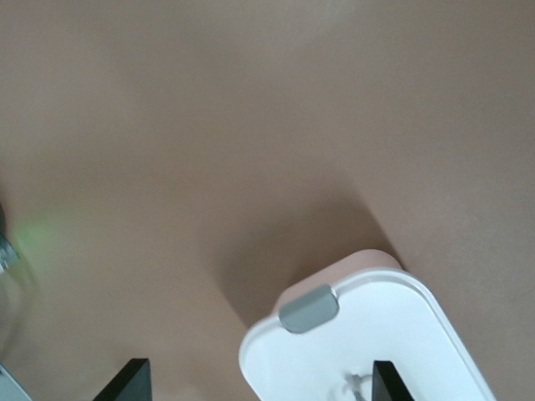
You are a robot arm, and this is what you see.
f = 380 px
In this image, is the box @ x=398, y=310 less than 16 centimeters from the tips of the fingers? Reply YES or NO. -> NO
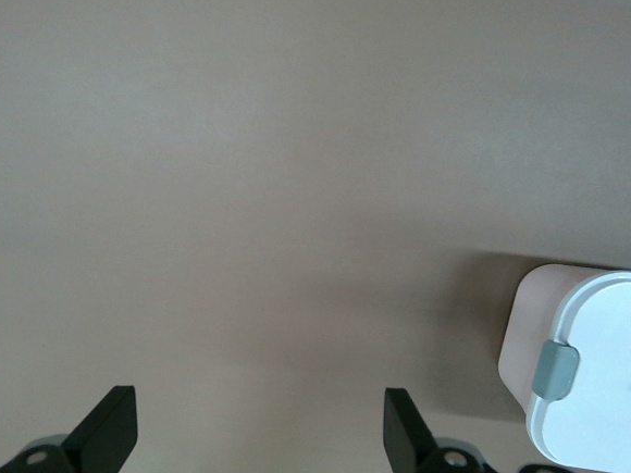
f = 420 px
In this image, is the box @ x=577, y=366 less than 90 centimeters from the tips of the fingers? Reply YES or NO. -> YES
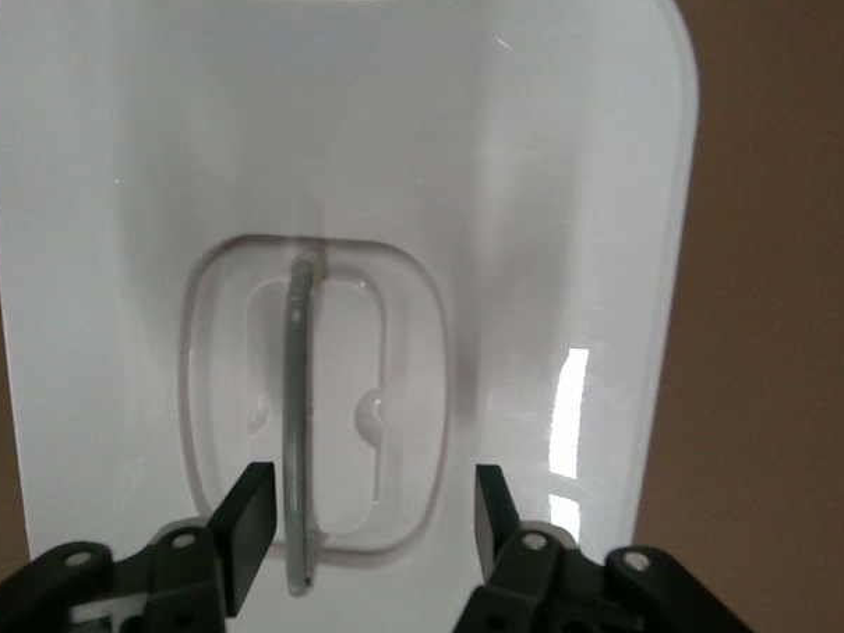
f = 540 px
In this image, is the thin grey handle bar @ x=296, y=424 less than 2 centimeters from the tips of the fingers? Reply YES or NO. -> NO
